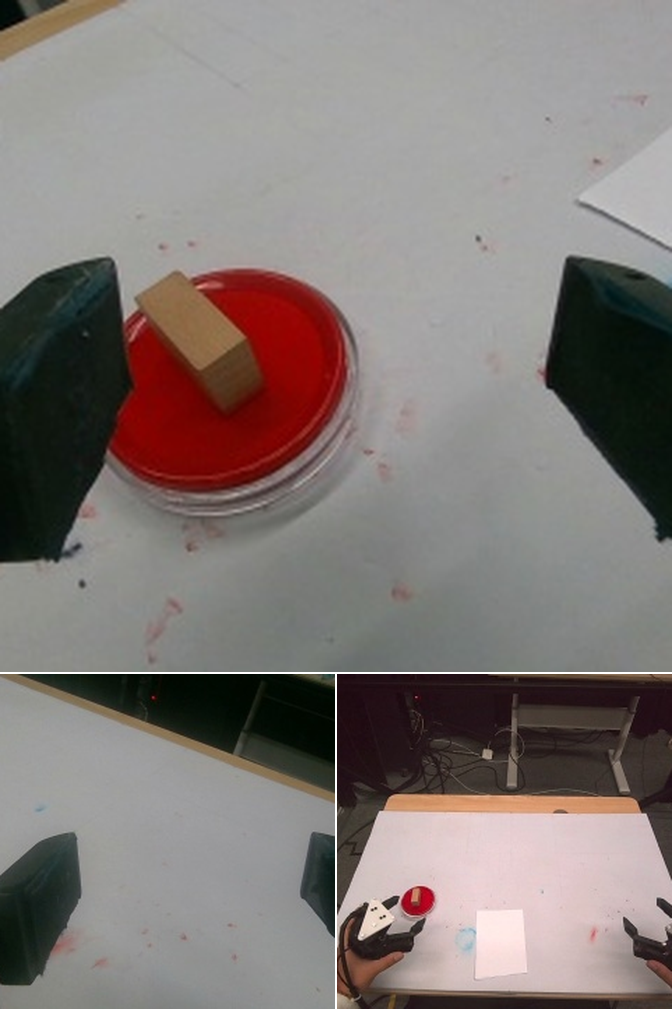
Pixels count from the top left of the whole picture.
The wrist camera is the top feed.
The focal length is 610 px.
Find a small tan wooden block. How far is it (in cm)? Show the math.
Position in the image: (194, 340)
Opposite edges: (158, 282), (250, 395)
Size in the image = √((250 − 158)² + (395 − 282)²) = 146 px
Physical size ≈ 4.0 cm
Distance from the camera = focal length × physical size ÷ size in the image = 610 × 4.0 ÷ 146 = 16.7 cm
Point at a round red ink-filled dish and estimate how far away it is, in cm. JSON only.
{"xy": [292, 421], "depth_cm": 16.4}
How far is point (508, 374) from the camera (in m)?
0.178
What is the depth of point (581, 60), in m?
0.266
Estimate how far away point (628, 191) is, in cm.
21.4
